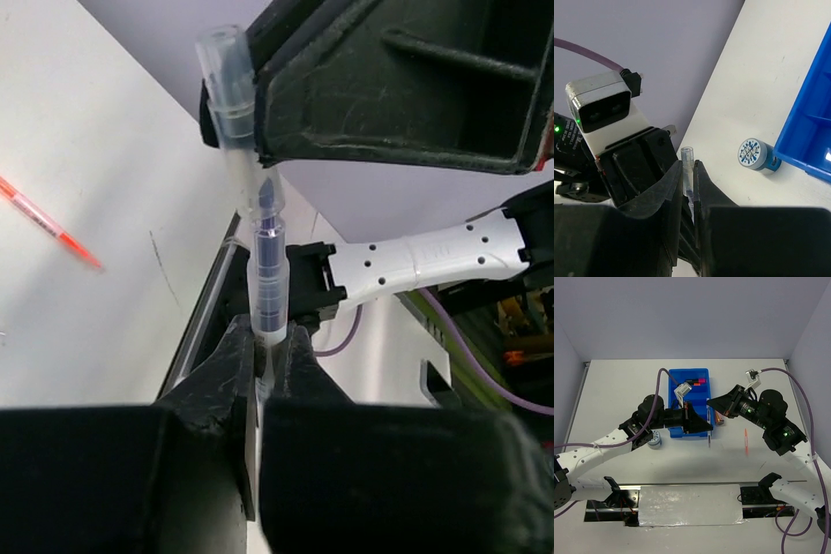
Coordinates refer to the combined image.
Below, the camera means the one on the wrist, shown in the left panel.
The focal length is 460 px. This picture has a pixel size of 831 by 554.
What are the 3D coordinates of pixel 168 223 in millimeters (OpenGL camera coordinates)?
(-124, 62, -527)

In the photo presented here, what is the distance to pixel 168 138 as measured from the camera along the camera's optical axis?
0.580 meters

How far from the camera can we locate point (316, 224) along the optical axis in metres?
0.760

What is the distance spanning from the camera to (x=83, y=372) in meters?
0.390

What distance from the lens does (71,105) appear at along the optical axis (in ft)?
1.596

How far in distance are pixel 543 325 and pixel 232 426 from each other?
15.860 ft

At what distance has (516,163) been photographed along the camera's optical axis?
11.6cm

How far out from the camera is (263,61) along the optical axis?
3.24 inches

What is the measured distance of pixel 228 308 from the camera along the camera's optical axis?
20.42 inches

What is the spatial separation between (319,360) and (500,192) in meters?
0.376

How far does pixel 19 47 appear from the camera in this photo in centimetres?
46.5

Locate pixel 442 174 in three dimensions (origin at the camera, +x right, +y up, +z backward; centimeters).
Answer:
(25.0, 15.4, -67.6)

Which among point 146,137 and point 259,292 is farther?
point 146,137

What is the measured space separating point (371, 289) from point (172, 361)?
0.212 metres

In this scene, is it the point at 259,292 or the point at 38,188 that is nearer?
the point at 259,292

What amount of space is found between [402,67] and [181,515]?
9.2 centimetres

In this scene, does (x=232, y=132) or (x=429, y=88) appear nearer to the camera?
(x=232, y=132)
